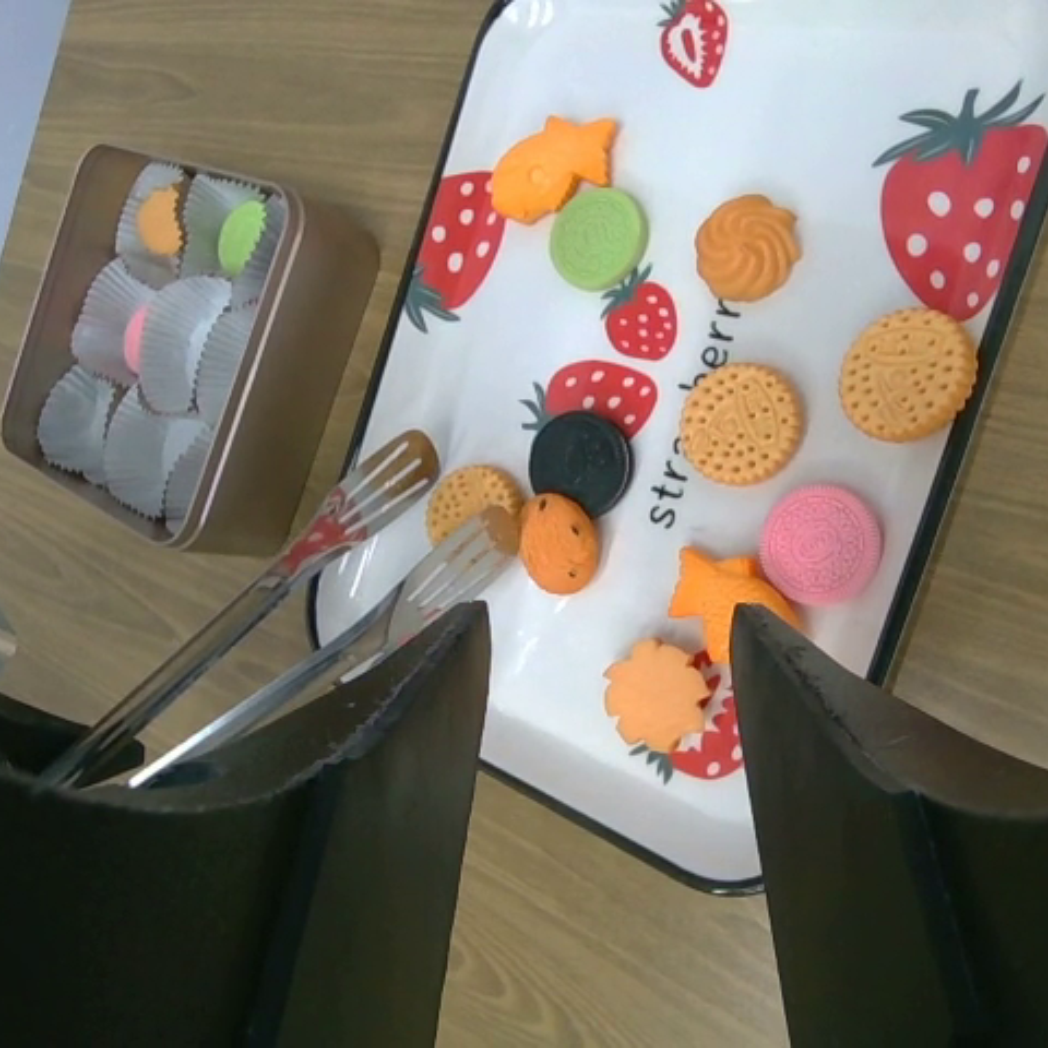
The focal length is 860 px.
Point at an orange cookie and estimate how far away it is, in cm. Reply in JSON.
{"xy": [911, 370], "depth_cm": 29.0}
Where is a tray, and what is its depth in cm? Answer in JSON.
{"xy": [800, 99], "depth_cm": 33.4}
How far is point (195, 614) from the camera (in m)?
0.476
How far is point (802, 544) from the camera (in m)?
0.312
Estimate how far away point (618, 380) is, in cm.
36.2
